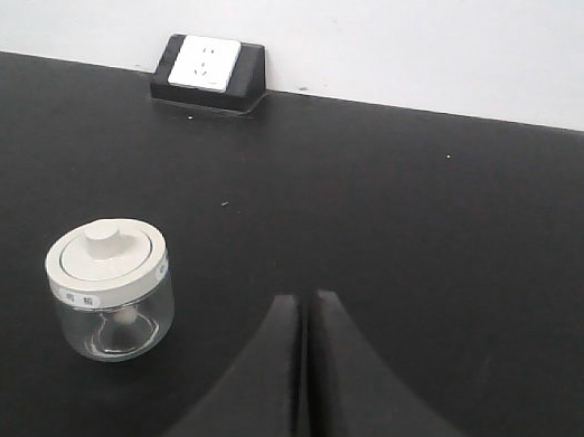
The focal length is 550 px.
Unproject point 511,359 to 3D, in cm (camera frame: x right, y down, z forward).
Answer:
(16.6, 10.7, 41.9)

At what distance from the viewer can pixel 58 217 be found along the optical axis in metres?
0.560

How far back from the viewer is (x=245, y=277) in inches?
19.30

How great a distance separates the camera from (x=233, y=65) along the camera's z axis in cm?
77.0

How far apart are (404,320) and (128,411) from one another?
21.9 cm

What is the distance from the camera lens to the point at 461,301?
467mm

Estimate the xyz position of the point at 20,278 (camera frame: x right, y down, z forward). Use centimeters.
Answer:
(-23.6, 5.3, 48.8)

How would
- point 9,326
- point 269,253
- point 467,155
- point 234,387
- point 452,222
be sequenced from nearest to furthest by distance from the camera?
point 234,387 → point 9,326 → point 269,253 → point 452,222 → point 467,155

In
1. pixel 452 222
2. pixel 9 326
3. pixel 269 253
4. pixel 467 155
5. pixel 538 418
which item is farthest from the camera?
pixel 467 155

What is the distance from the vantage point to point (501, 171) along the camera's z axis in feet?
2.102

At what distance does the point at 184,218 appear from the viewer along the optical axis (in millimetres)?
560

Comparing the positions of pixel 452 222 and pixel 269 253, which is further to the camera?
pixel 452 222

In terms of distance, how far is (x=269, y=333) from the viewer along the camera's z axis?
0.332 ft

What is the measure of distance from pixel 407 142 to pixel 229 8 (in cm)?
32.3

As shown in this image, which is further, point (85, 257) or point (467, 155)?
point (467, 155)

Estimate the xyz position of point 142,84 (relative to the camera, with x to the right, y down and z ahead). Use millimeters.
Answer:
(-228, -205, 835)

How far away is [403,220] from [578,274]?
166 mm

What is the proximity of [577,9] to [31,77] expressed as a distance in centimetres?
76.9

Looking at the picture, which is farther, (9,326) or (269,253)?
(269,253)

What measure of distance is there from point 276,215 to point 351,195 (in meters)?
0.090

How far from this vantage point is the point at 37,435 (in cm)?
36.7

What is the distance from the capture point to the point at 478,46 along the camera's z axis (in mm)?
705

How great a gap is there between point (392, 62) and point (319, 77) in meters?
0.110
